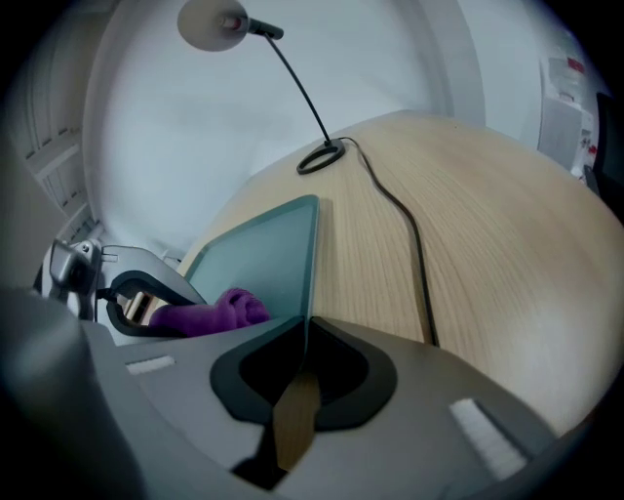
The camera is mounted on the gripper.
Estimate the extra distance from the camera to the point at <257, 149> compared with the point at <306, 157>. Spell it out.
two hundred sixty-six millimetres
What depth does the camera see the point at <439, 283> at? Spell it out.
seventy-six millimetres
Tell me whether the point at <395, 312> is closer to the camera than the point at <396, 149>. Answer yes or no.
yes
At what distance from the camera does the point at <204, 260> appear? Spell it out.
two hundred seventy-two millimetres
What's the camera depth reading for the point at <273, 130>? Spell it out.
five hundred ninety-five millimetres
